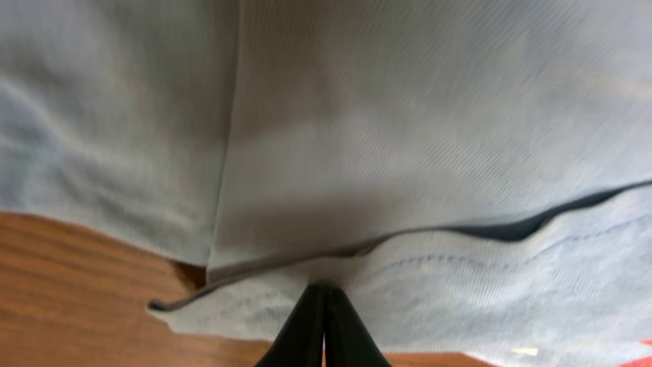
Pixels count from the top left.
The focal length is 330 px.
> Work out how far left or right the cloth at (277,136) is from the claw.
0.4 inches to the left
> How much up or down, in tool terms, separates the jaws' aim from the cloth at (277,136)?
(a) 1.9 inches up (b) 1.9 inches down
a
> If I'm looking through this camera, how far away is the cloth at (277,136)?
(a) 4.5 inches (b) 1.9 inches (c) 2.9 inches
c
